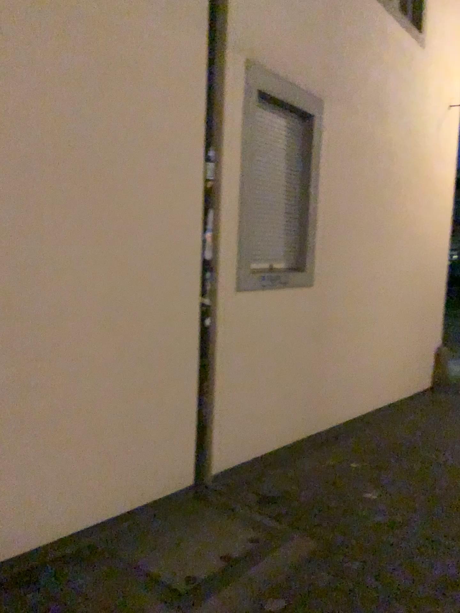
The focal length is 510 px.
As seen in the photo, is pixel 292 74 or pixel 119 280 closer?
pixel 119 280

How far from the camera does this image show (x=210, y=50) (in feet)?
10.5

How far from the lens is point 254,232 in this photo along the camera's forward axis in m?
3.81

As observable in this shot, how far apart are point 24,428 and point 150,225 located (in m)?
1.26

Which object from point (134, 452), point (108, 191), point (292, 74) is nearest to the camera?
point (108, 191)

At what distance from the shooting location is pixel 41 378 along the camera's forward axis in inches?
95.0

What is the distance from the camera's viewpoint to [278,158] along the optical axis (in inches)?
158

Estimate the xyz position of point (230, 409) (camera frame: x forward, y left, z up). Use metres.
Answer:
(3.71, -0.01, -0.79)

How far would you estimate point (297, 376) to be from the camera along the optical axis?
449cm

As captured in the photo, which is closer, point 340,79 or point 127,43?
point 127,43

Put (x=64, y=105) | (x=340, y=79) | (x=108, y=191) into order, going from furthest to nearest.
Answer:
(x=340, y=79) → (x=108, y=191) → (x=64, y=105)

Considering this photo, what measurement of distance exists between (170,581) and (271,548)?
2.05 feet

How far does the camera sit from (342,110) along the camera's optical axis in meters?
4.74

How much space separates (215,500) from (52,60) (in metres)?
2.69

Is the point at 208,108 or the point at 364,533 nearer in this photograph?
the point at 364,533

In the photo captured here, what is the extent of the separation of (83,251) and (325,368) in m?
3.04

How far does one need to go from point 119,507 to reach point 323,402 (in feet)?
8.36

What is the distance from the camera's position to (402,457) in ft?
14.7

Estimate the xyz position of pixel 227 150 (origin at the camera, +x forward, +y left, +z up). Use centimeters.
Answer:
(342, 1, 99)

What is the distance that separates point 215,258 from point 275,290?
839mm

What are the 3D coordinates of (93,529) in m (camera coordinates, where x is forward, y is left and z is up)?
(2.79, 0.73, -1.24)

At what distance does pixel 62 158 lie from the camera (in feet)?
7.89

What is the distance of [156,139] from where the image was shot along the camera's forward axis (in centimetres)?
288
